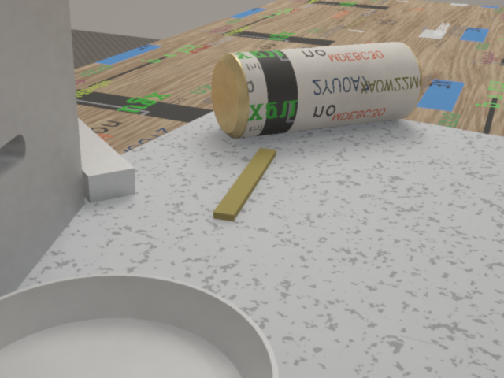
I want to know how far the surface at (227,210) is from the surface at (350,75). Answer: Approximately 15 cm.
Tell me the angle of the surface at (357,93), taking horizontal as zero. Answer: Approximately 85 degrees.
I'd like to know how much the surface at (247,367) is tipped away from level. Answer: Approximately 63 degrees.
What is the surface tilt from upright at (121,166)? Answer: Approximately 88 degrees.
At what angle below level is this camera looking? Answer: Approximately 24 degrees.
